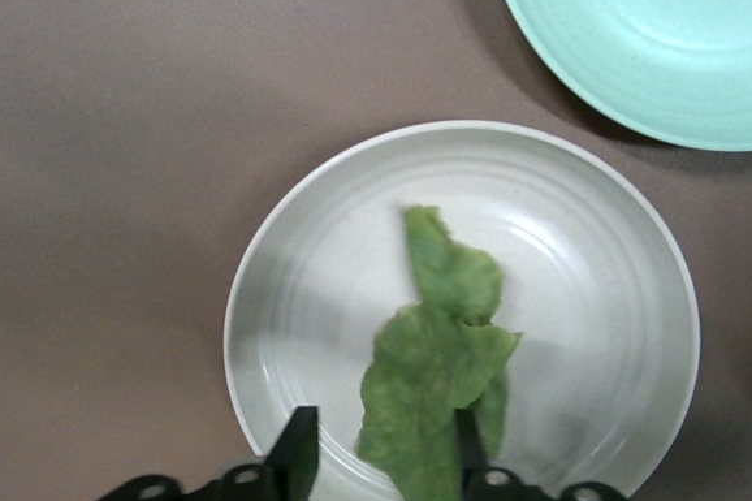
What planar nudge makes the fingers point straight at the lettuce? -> Right: 1.7 cm, up: 1.7 cm
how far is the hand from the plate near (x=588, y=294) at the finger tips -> 11.1 cm
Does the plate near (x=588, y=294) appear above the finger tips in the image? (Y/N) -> Y
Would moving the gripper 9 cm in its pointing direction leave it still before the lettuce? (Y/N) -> N
